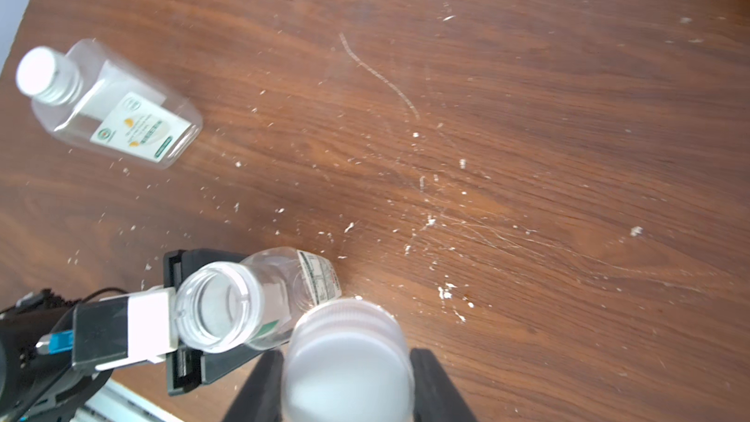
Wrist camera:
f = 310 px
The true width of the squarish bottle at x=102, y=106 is 3.5 in.
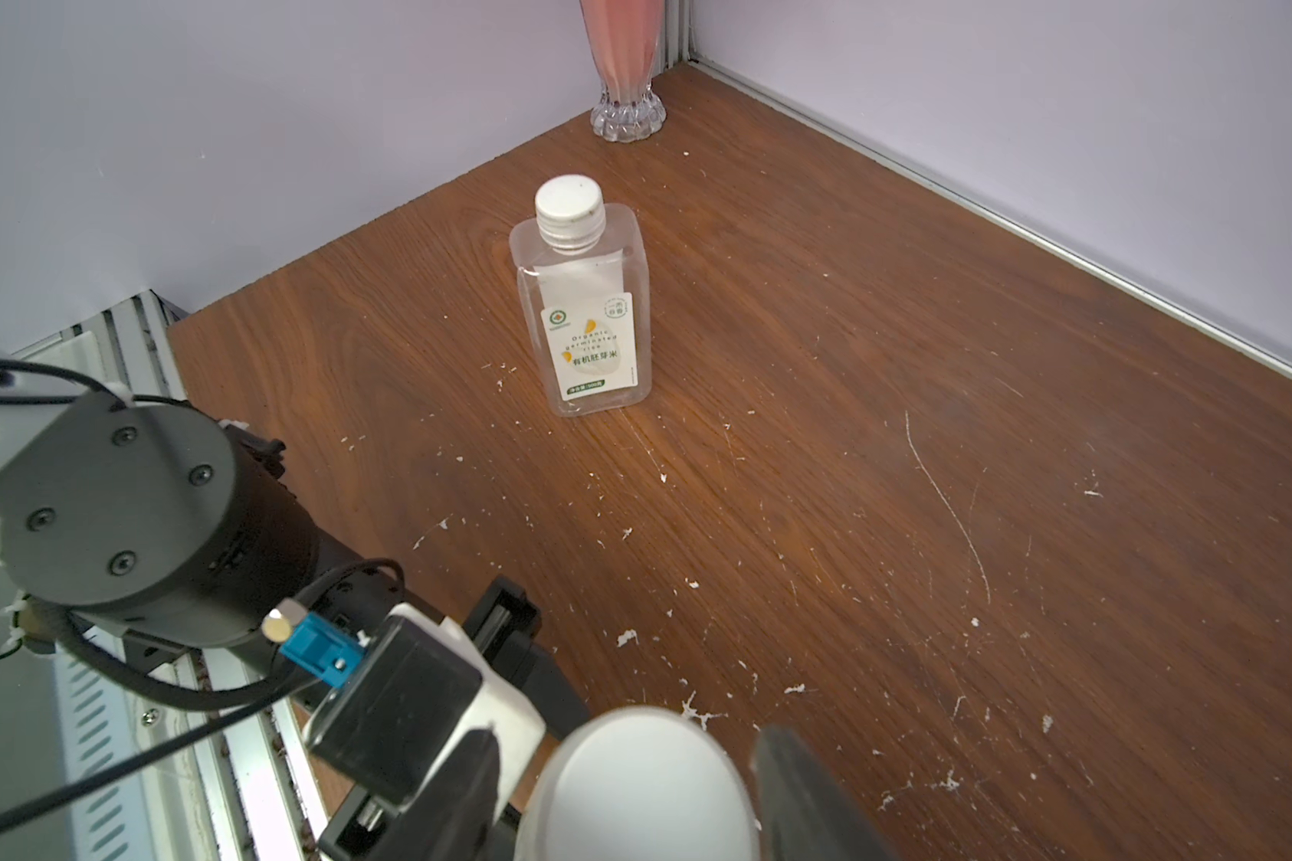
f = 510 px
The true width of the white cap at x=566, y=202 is 1.5 in.
